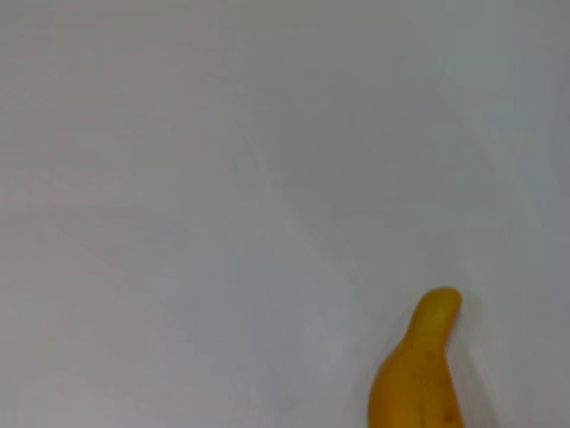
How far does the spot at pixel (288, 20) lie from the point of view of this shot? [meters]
Maybe 0.306 meters.
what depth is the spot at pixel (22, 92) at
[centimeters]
It's 34.2 centimeters away.
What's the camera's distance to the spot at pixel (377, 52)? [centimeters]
28.0 centimeters, roughly.
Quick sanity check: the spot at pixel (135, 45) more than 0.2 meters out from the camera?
Yes
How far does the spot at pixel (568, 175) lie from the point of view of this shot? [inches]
9.0 inches.
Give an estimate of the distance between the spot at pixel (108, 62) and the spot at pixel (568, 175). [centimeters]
It comes to 25.8 centimeters.
